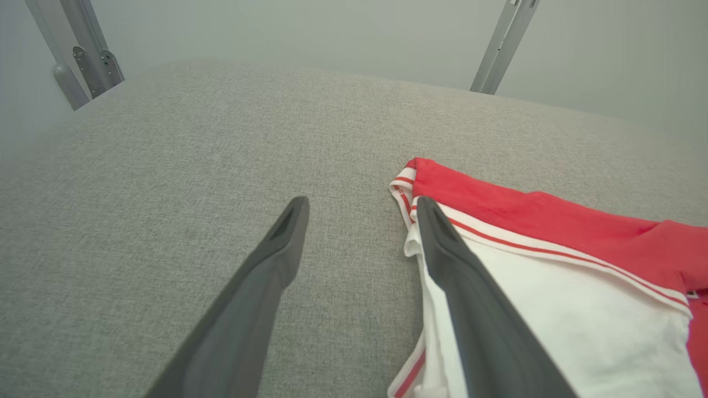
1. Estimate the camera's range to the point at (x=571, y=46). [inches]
Approx. 25.8 in.
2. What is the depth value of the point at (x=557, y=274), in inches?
Approx. 6.1 in.
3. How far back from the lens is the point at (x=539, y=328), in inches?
Approx. 5.4 in.
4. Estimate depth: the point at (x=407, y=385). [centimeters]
Approx. 13.1 cm.
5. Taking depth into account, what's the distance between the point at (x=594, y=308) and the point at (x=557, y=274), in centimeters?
Approx. 2.4 cm.
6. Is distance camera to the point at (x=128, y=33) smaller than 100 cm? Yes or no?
Yes.
